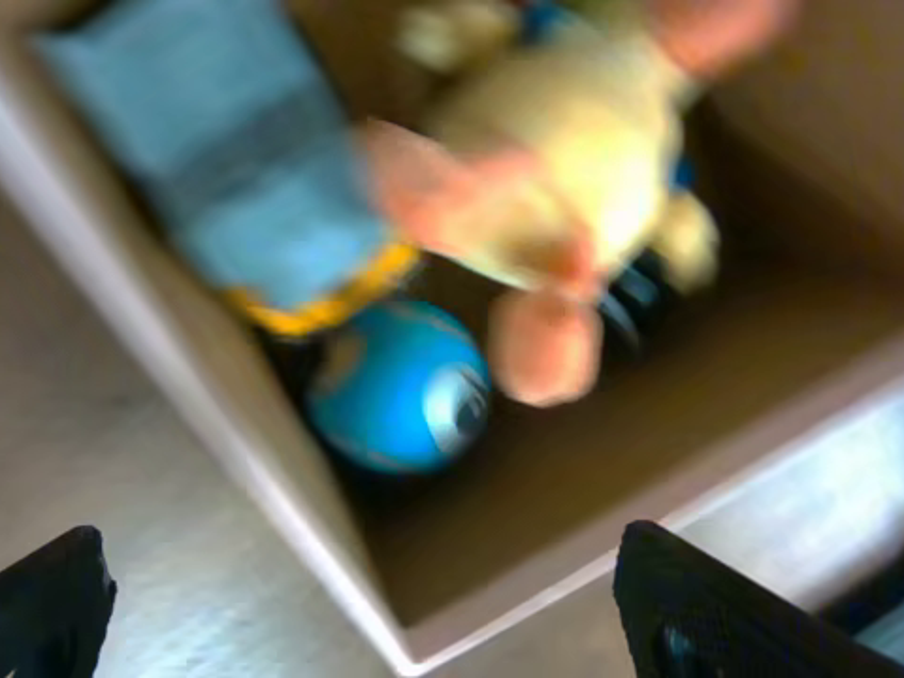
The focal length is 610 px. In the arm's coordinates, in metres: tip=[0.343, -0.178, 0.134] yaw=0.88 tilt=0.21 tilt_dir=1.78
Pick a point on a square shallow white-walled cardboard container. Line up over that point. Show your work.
Square shallow white-walled cardboard container: pixel (829, 326)
Where the gripper would land: (324, 355)
Gap right in the image ~ 0.146 m
Gap up in the image ~ 0.015 m
Image right, in the arm's axes = (cos(yaw), sin(yaw)) = (cos(0.88), sin(0.88)) = (0.637, 0.771)
Image up, in the arm's axes = (-sin(yaw), cos(yaw)) = (-0.771, 0.637)
Move = gap right * image right + gap up * image up = 0.146 * (0.637, 0.771) + 0.015 * (-0.771, 0.637) = (0.081, 0.122) m
Goal = tip + move = (0.343, -0.178) + (0.081, 0.122) = (0.424, -0.056) m
Distance to move = sqrt(0.081**2 + 0.122**2) = 0.146 m
Already lined up (within 0.02 m)? 0.146 >= 0.02, so no
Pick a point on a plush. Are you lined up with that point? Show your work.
Plush: pixel (528, 189)
Where the gripper would land: (324, 355)
Gap right in the image ~ 0.046 m
Gap up in the image ~ 0.053 m
Image right, in the arm's axes = (cos(yaw), sin(yaw)) = (cos(0.88), sin(0.88)) = (0.637, 0.771)
Image up, in the arm's axes = (-sin(yaw), cos(yaw)) = (-0.771, 0.637)
Move = gap right * image right + gap up * image up = 0.046 * (0.637, 0.771) + 0.053 * (-0.771, 0.637) = (-0.012, 0.069) m
Goal = tip + move = (0.343, -0.178) + (-0.012, 0.069) = (0.331, -0.109) m
Distance to move = sqrt((-0.012)**2 + 0.069**2) = 0.070 m
Lined up (within 0.02 m)? 0.070 >= 0.02, so no
